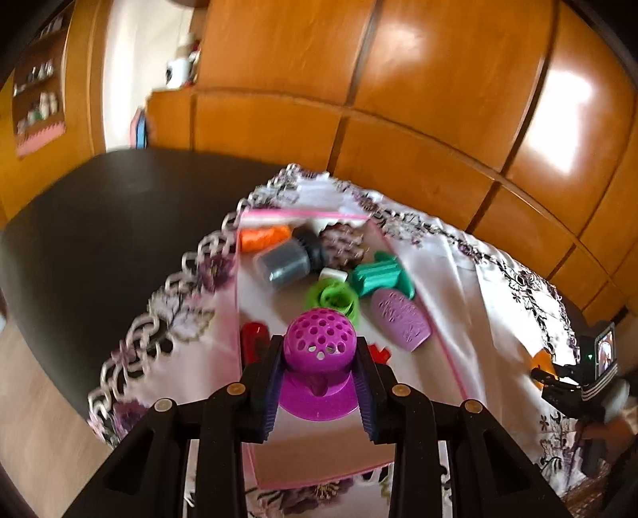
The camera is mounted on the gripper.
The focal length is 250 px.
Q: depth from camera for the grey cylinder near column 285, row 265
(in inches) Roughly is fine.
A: 9 in
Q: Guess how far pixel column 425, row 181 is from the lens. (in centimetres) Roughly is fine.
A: 49 cm
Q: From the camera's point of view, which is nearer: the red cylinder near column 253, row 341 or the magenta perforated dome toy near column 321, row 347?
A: the magenta perforated dome toy
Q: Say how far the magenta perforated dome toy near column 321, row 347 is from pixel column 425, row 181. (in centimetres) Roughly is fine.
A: 52 cm
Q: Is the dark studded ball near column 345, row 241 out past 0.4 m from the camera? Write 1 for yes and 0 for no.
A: 0
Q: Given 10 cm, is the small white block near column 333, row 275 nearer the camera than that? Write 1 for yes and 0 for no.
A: 0
